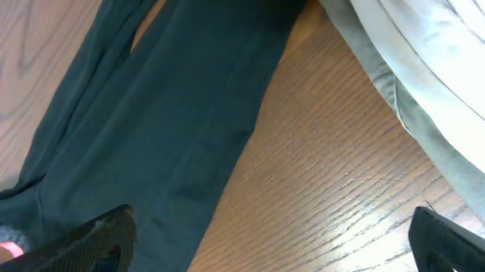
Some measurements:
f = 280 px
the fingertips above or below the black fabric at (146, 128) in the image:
Below
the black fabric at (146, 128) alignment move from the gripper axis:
Left: 12.9 cm, down: 4.8 cm
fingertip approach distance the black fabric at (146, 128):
18.4 cm
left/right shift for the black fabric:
Left: 12.9 cm
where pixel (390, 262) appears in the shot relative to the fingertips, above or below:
Below
